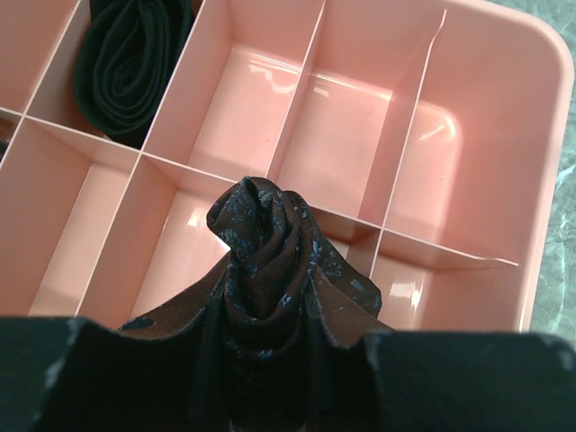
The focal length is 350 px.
Along the camera's viewing axis, point (53, 297) is 0.211 meters out.
From the lens, point (468, 335) is about 0.034 meters away.
Looking at point (155, 29) and point (207, 79), the camera sits closer to point (155, 29).
